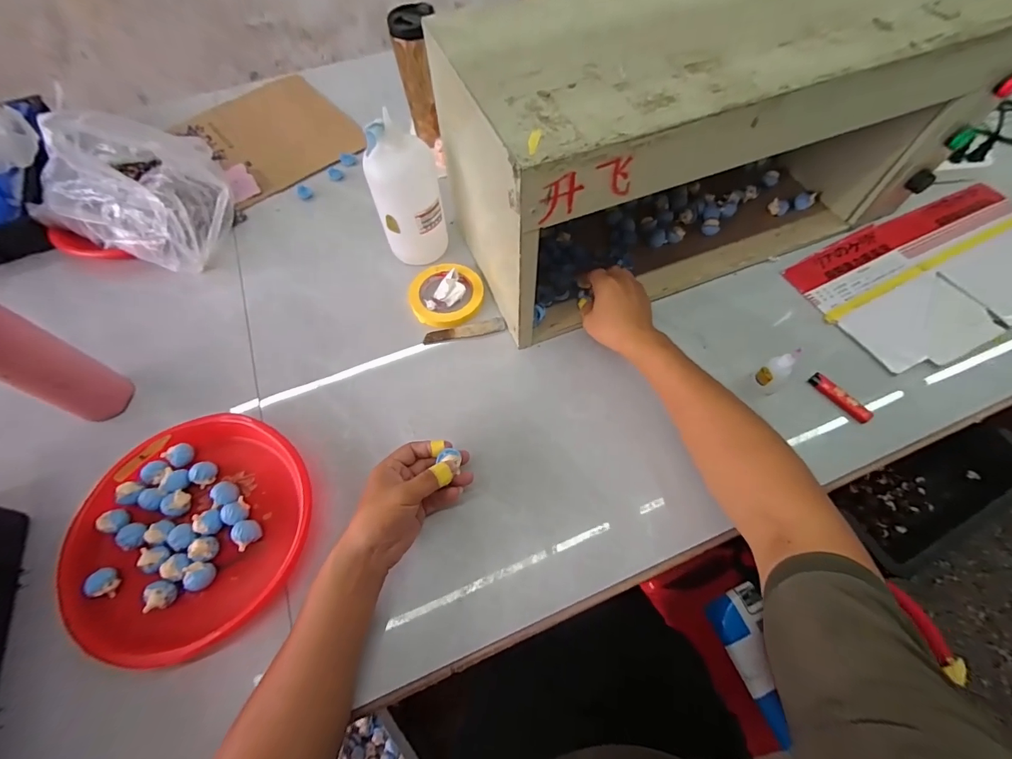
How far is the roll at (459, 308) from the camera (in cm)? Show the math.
Edge pixels: (407, 296), (484, 296)
True span ≈ 11.6 cm
Span in the image = 484 − 407 = 77 px
Focal length ≈ 430 px
Depth = focal length × true span / span in the image = 430 × 11.6 / 77 = 64.8 cm
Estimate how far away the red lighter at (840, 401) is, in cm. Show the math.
Edge pixels: (811, 376), (869, 421)
True span ≈ 9.4 cm
Span in the image = √((869 − 811)² + (421 − 376)²) = 73 px
Depth = focal length × true span / span in the image = 430 × 9.4 / 73 = 55.4 cm
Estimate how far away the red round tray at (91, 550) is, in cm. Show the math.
Edge pixels: (63, 539), (306, 539)
True span ≈ 27.4 cm
Span in the image = 306 − 63 = 243 px
Depth = focal length × true span / span in the image = 430 × 27.4 / 243 = 48.5 cm
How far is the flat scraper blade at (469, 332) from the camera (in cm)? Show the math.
Edge pixels: (423, 339), (506, 324)
True span ≈ 12.2 cm
Span in the image = √((506 − 423)² + (339 − 324)²) = 84 px
Depth = focal length × true span / span in the image = 430 × 12.2 / 84 = 62.5 cm
